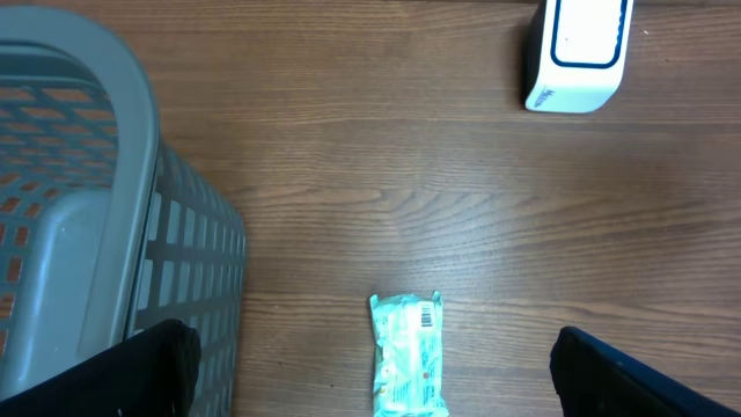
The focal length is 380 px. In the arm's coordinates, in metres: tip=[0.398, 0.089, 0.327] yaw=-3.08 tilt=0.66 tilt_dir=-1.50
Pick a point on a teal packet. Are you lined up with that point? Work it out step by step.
Teal packet: at (408, 359)
Where the gripper would land if it went straight down: (372, 300)
Gap right in the picture ≈ 0.036 m
Gap up in the picture ≈ -0.058 m
Picture right, in the arm's axes = (cos(yaw), sin(yaw)) = (cos(-3.08), sin(-3.08)) = (-0.998, -0.062)
Picture up, in the arm's axes = (-sin(yaw), cos(yaw)) = (0.062, -0.998)
Move = gap right × picture right + gap up × picture up = 0.036 × (-0.998, -0.062) + (-0.058) × (0.062, -0.998) = (-0.040, 0.056) m
New position = tip + move = (0.398, 0.089) + (-0.040, 0.056) = (0.358, 0.145) m
Distance to move = √((-0.040)² + 0.056²) = 0.069 m
Lined up (within 0.02 m)? 0.069 ≥ 0.02, so no
